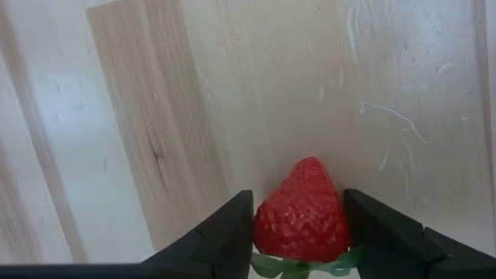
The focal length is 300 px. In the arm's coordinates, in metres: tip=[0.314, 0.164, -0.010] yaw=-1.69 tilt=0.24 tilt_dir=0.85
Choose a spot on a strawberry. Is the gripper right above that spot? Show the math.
Strawberry: at (299, 211)
Going straight down, the gripper lands at: (299, 199)
Offset right in the image ≈ 0.002 m
Offset up in the image ≈ 0.005 m, after correcting for the viewing angle (in raw pixels, the point is below the landing spot)
Image right, in the arm's axes = (cos(yaw), sin(yaw)) = (cos(-1.69), sin(-1.69)) = (-0.119, -0.993)
Image up, in the arm's axes = (-sin(yaw), cos(yaw)) = (0.993, -0.119)
Move = offset right × image right + offset up × image up = 0.002 × (-0.119, -0.993) + 0.005 × (0.993, -0.119) = (0.005, -0.003) m
Goal = tip + move = (0.314, 0.164) + (0.005, -0.003) = (0.319, 0.161) m
Length of the move = √(0.005² + (-0.003)²) = 0.006 m
Lined up (within 0.02 m)? 0.006 < 0.02, so yes
